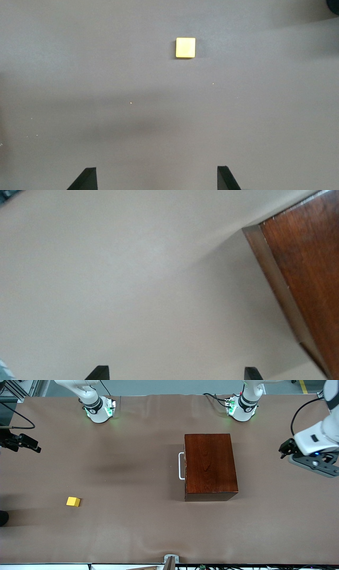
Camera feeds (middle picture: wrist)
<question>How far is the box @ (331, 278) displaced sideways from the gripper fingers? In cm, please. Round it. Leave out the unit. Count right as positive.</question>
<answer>23</answer>
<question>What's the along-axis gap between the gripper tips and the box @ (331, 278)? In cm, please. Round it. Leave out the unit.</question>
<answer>21</answer>
